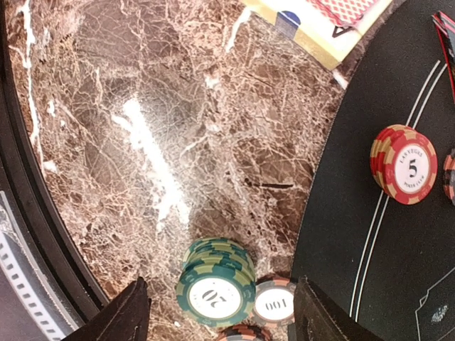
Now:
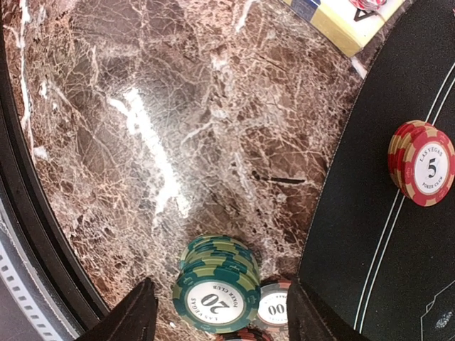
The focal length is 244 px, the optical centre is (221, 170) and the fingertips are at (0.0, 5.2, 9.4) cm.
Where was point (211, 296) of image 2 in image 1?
[211, 291]
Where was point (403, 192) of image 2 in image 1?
[386, 192]
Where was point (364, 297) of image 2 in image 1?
[356, 292]
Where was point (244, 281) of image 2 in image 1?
[239, 277]
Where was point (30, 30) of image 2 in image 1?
[35, 51]
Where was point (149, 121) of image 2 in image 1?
[151, 136]
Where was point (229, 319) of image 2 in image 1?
[228, 313]
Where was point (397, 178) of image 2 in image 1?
[379, 179]
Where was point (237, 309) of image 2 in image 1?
[235, 303]
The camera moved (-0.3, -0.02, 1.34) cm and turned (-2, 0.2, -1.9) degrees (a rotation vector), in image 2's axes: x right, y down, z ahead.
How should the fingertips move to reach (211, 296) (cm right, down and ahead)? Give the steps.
Match in image 1: (211, 291)
Lens distortion: large, but it has little effect on this depth
Without the rotation = (211, 291) rotated by (2, -0.2, 1.9) degrees = (207, 280)
Parallax in y = 280 - 296 = -16 px
Pixels from centre = 280 - 170 = 110 px
Depth = (focal length * move down - pixels from centre * move ahead) / parallax = (244 * (-0.02) - 110 * 1.34) / (-16) = (-4.88 - 147.4) / (-16) = -152.28 / (-16) = 9.5 cm
Right of the camera ~ -0.4 cm
Down from the camera ~ 5.4 cm
From the fingertips = (right, down, depth) - fingertips = (-0.4, 5.4, 9.5) - (0.0, 5.2, 9.4) = (-0.4, 0.2, 0.1) cm
Between the fingers? yes
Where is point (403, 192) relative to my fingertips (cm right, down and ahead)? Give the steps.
Match in image 1: (386, 192)
Lens distortion: too large to triangulate
Estimated depth ~ 9.9 cm
Right of the camera ~ 9.2 cm
Down from the camera ~ 1.1 cm
From the fingertips = (right, down, depth) - fingertips = (9.2, 1.1, 9.9) - (0.0, 5.2, 9.4) = (9.2, -4.1, 0.5) cm
Between the fingers? no
